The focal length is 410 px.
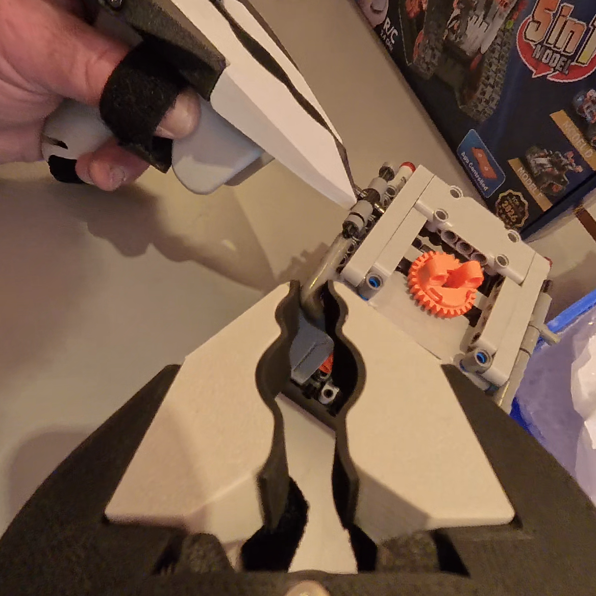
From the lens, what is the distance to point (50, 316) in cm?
22.0

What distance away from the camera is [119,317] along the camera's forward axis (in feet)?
0.750

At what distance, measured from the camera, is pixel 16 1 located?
15.1 centimetres

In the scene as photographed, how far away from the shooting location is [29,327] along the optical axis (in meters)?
0.215

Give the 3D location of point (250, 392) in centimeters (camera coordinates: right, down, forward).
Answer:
(-1.0, 2.0, 8.6)

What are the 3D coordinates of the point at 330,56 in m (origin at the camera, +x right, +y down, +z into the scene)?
(0.029, -0.211, 0.379)

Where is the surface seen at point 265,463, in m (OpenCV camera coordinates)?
(-0.006, 0.029, 0.070)

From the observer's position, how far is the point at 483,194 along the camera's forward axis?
0.345 m

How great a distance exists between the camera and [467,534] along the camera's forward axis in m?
0.058

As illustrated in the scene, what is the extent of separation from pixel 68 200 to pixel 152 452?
22.7cm

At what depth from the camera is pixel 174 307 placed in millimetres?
239

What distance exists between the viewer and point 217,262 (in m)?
0.260

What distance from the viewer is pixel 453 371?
90 mm
